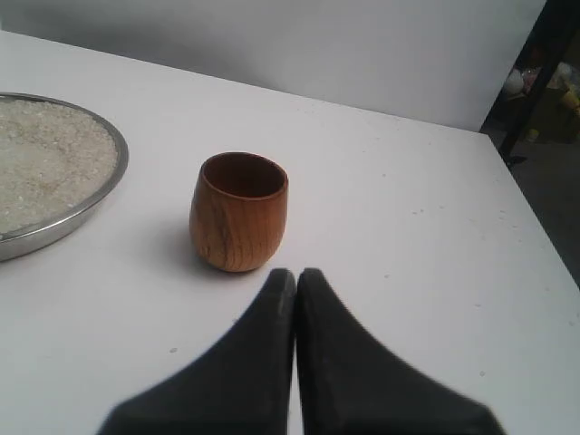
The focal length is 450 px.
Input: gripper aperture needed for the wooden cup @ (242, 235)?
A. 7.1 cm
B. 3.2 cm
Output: A
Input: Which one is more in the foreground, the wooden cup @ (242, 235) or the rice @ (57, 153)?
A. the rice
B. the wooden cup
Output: B
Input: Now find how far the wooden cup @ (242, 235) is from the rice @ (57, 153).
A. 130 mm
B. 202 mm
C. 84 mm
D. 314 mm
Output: B
